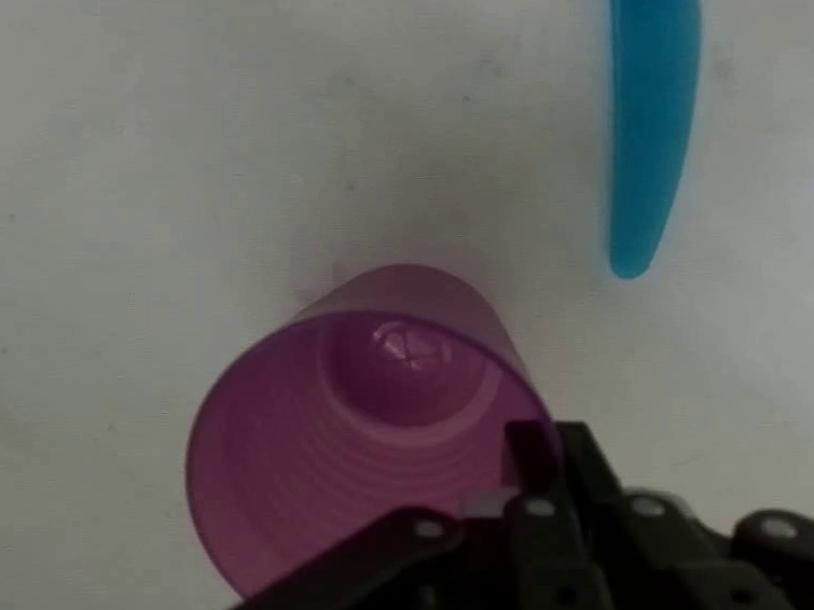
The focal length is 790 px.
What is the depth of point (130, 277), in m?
0.22
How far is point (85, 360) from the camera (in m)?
0.23
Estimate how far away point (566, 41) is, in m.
0.20
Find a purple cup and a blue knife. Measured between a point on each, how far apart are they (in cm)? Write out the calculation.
Purple cup: pixel (349, 431), depth ~ 21.9 cm
Blue knife: pixel (651, 140), depth ~ 20.6 cm
Gap across the image ~ 11.0 cm
Depth gap = 21.9 - 20.6 = 1.3 cm
Straight-line distance = sqrt(gap across the image**2 + depth gap**2) = sqrt(11.0**2 + 1.3**2) = 11.1 cm
